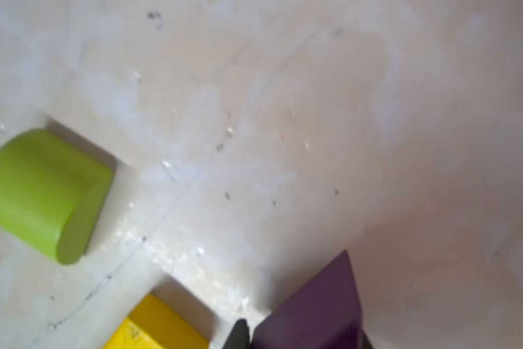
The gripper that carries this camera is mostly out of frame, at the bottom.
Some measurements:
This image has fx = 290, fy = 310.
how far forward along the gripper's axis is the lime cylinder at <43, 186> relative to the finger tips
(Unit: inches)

approximately 0.6 inches

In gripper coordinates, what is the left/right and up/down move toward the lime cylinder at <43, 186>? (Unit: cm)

left 7.4 centimetres, up 4.5 centimetres

